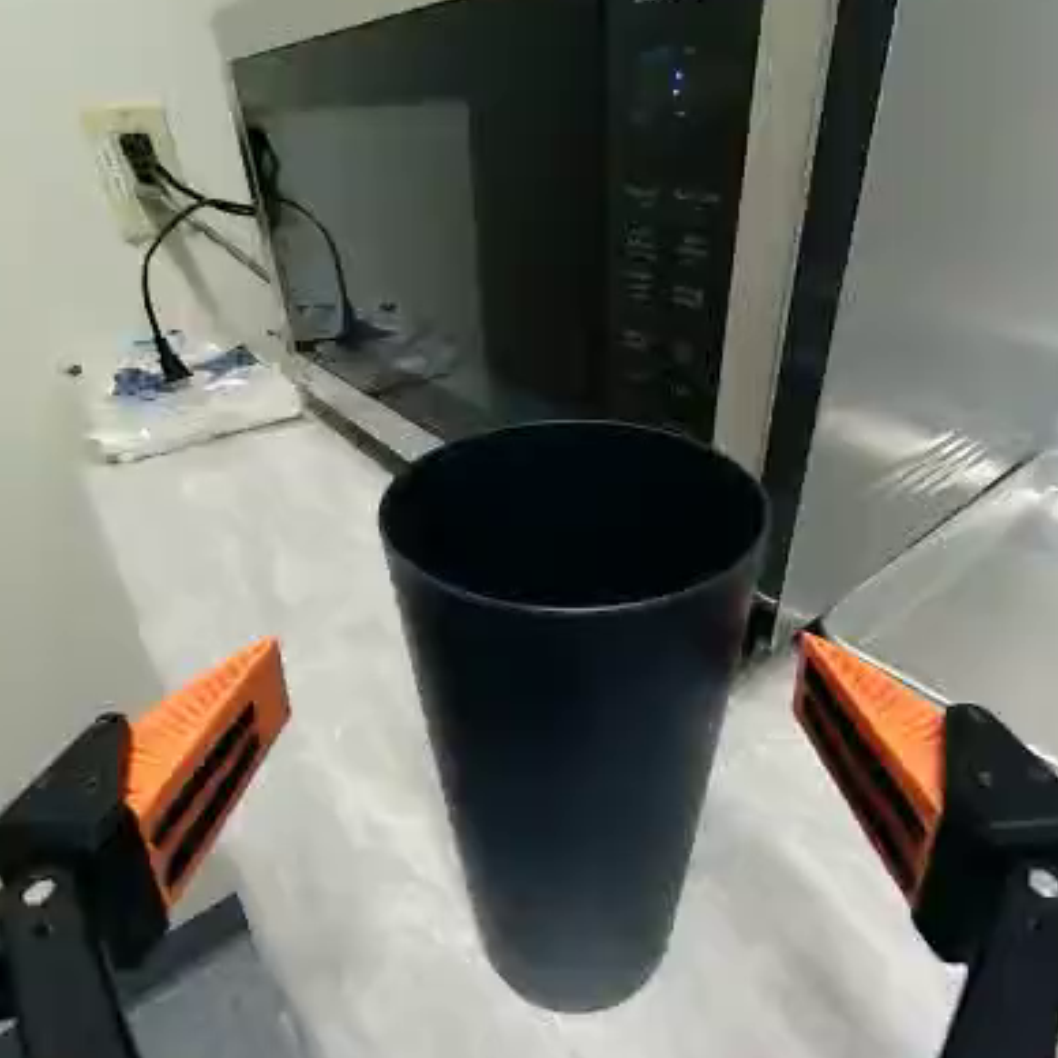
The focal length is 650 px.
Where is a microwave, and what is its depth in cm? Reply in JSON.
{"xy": [481, 156], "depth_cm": 28.7}
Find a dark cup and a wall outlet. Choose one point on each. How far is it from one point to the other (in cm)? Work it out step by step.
Dark cup: pixel (579, 729), depth ≈ 13.1 cm
Wall outlet: pixel (134, 162), depth ≈ 62.0 cm
Offset across the image ≈ 54.8 cm
Depth offset = 62.0 - 13.1 = 48.9 cm
Total distance = √(offset across the image² + depth offset²) = √(54.8² + 48.9²) = 73.4 cm
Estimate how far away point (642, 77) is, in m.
0.210
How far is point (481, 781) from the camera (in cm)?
15.0
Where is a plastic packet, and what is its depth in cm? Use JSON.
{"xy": [192, 399], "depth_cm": 60.6}
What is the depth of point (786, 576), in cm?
27.2
